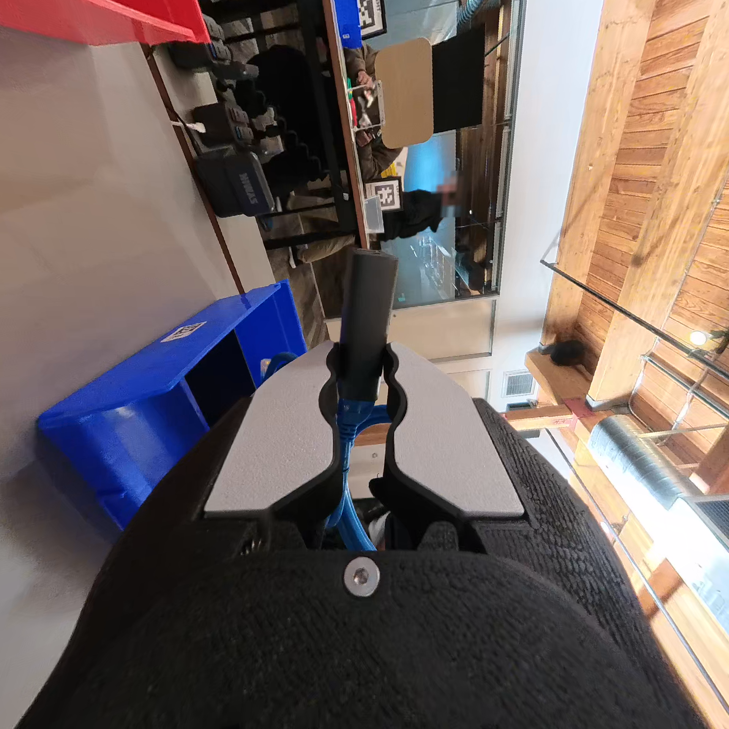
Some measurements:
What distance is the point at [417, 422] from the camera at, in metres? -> 0.086 metres.
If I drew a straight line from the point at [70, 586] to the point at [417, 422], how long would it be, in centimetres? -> 28.2 centimetres.
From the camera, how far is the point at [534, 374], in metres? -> 4.357 metres.
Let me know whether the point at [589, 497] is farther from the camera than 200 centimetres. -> Yes.
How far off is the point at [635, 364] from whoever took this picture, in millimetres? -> 3101 millimetres.
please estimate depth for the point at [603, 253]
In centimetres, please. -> 350.5 centimetres.
